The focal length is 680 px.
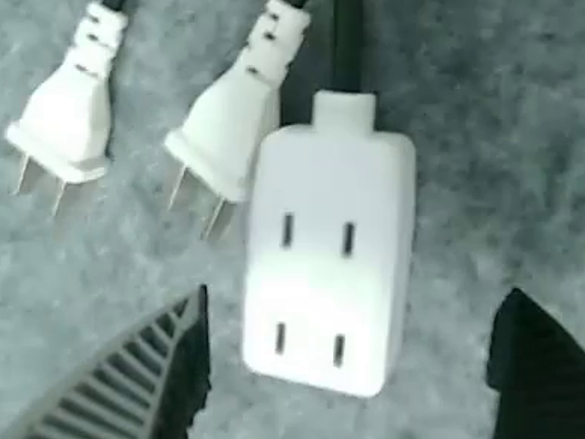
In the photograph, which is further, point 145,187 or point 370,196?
point 145,187

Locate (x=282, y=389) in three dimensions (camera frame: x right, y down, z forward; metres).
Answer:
(-0.002, 0.043, 0.173)

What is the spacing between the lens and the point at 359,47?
0.141m

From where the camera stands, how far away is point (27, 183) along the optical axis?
0.181m

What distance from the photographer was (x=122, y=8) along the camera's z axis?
0.161 m

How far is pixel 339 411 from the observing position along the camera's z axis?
0.554 feet

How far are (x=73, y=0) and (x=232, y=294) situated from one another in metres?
0.082

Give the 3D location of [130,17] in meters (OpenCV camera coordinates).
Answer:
(-0.039, -0.048, 0.161)

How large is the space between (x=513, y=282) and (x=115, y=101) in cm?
10.4

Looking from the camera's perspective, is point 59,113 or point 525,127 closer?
point 525,127

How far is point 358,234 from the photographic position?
0.423 feet

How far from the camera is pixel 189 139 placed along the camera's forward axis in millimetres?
154

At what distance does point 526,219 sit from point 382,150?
4.0 cm

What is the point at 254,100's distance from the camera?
147 millimetres

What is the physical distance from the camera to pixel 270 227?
5.29 inches

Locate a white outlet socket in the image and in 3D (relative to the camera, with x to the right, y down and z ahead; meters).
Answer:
[329,260], at (0.007, 0.008, 0.132)

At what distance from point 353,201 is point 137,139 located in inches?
2.64

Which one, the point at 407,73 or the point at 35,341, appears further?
the point at 35,341
